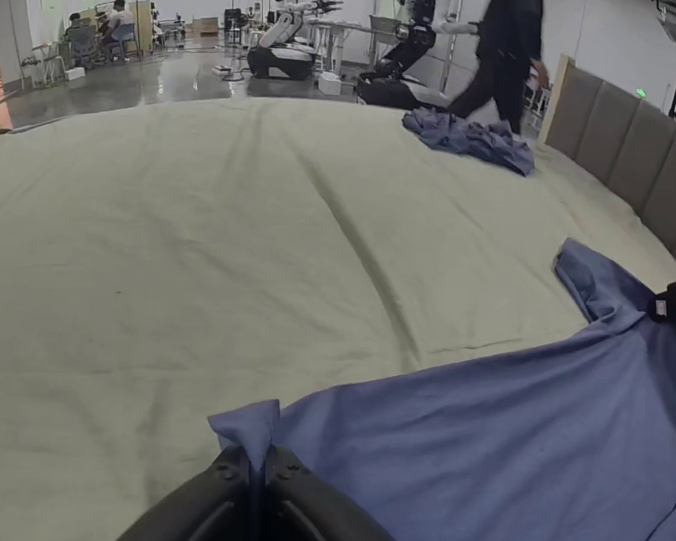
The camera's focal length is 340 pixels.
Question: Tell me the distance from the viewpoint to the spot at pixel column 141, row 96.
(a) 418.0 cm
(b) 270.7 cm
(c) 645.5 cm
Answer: (b)

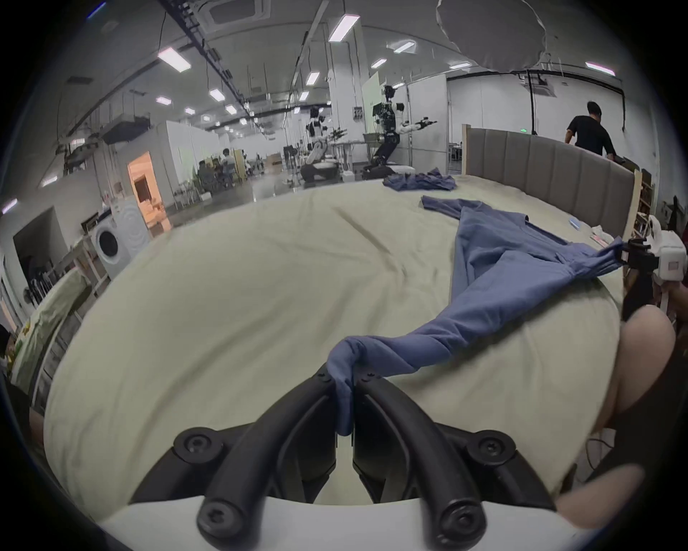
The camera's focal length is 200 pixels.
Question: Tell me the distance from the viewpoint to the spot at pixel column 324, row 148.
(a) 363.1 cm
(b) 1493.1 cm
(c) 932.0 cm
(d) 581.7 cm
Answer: (a)

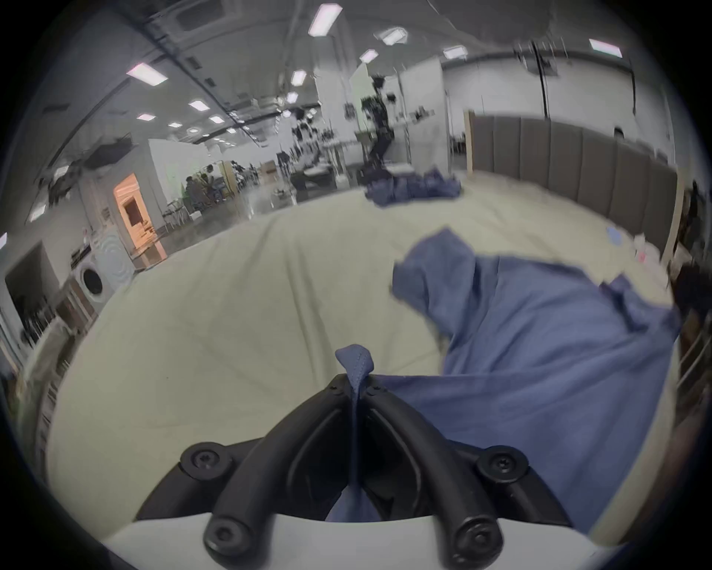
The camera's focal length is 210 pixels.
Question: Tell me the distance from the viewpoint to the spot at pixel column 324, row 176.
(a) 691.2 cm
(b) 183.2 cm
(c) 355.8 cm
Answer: (c)

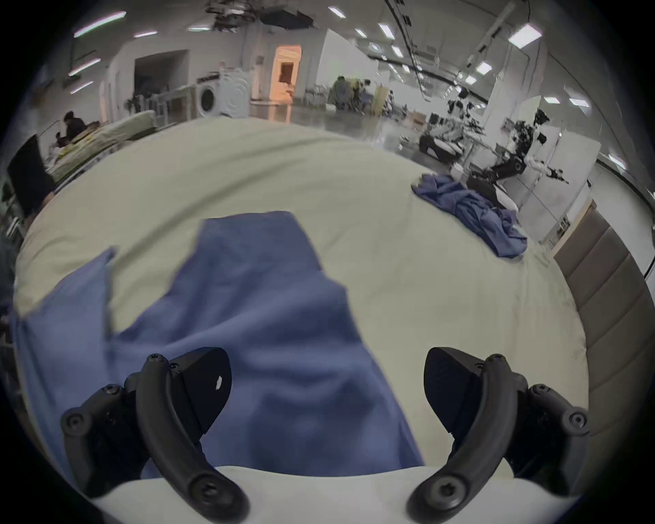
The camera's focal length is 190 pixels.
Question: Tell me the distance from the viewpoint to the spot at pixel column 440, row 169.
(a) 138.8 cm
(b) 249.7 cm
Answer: (b)

